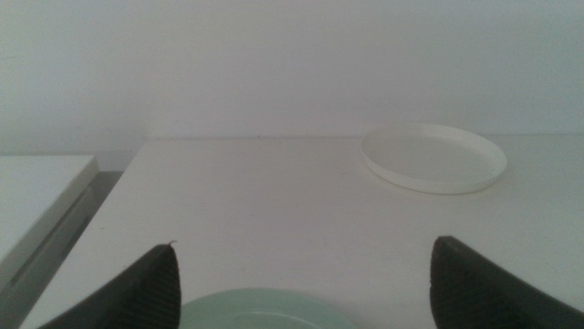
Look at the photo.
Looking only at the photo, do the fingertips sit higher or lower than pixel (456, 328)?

higher

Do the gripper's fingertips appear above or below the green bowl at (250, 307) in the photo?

above

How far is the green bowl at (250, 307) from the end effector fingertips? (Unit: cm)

23.4 centimetres

